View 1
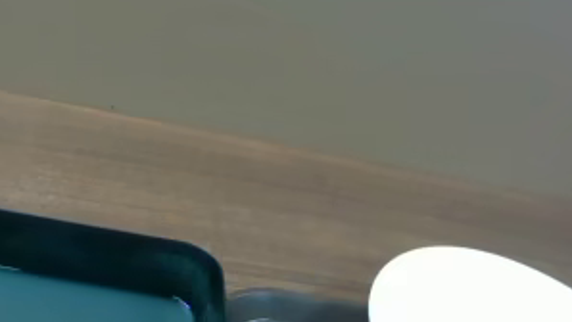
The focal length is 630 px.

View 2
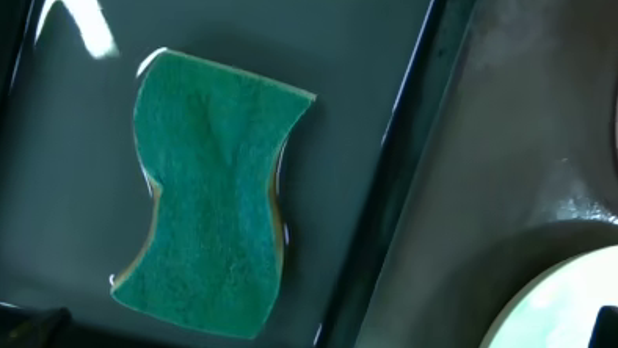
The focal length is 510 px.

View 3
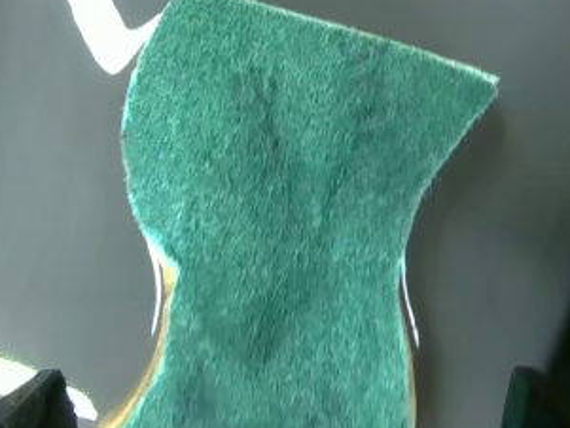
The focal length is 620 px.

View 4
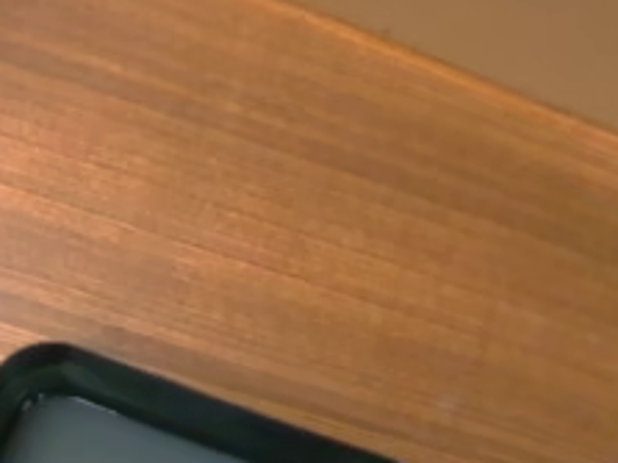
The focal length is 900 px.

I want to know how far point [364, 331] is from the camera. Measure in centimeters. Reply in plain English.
It's about 44.4 cm away.
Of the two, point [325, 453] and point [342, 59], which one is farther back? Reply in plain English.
It would be point [342, 59].
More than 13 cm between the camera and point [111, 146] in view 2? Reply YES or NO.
YES
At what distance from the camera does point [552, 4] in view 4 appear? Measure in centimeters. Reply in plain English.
50.2 cm from the camera.
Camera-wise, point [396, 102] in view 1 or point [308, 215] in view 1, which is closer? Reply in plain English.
Closer: point [308, 215] in view 1
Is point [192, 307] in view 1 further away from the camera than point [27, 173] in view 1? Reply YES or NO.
NO
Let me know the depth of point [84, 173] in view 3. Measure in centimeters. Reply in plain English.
Close to 15.1 cm.
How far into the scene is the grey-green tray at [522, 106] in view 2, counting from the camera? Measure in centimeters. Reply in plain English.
I'd estimate 25.6 cm.
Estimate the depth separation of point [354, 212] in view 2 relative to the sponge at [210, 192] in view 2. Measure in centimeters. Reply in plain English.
Point [354, 212] in view 2 sits 3.6 cm further back.
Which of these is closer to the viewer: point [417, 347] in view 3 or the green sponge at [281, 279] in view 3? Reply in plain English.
I'd say the green sponge at [281, 279] in view 3.
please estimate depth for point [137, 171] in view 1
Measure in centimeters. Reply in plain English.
Its depth is about 51.6 cm.
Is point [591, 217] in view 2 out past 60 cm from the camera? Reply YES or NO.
NO
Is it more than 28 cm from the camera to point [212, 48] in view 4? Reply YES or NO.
YES
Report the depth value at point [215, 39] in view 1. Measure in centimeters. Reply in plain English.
Looks like 59.4 cm.
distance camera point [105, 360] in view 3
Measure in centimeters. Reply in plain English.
That's 15.9 cm.
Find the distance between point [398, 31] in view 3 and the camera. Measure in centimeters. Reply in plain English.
Around 14.2 cm.
